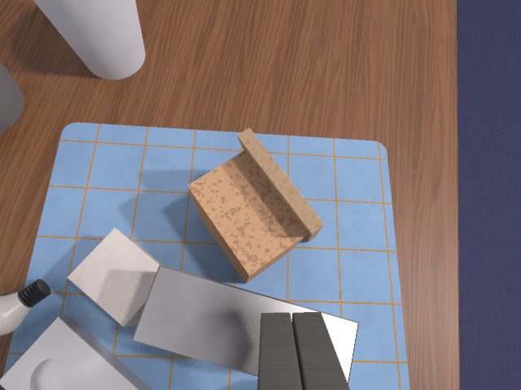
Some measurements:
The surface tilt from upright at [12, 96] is 7 degrees.
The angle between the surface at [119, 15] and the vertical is 6 degrees.
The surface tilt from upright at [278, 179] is 77 degrees.
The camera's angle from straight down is 19 degrees.
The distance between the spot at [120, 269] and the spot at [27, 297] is 69 mm.
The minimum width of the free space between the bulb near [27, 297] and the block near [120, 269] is 23 mm.
